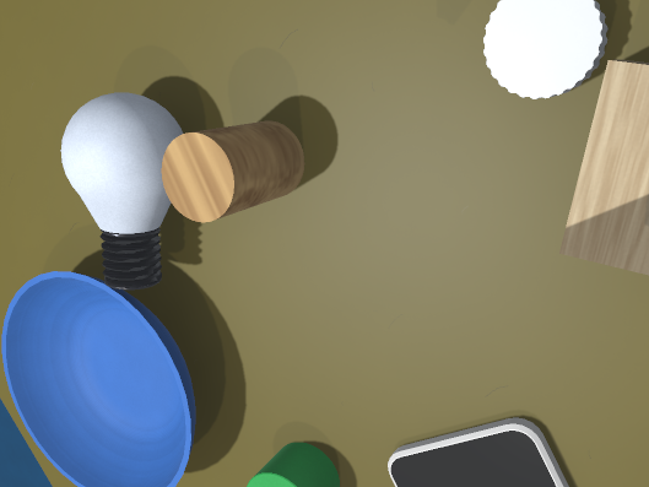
The cylinder near [231, 168] and the bowl near [99, 387]: how much farther off is the second one (millimeters)? Answer in a sentence.
Answer:
The depth gap between the cylinder near [231, 168] and the farther bowl near [99, 387] is 133mm.
how far apart the bowl near [99, 387] and the cap near [545, 38]
Measure in millimeters. Answer in a sentence.
Answer:
In the real scene, the bowl near [99, 387] and the cap near [545, 38] are separated by 286mm, point to point.
Give me the direct distance from the cylinder near [231, 168] to the bulb near [123, 180]. Measure in millimeters. Answer in a sentence.
Answer:
The distance from the cylinder near [231, 168] to the bulb near [123, 180] is 57mm.
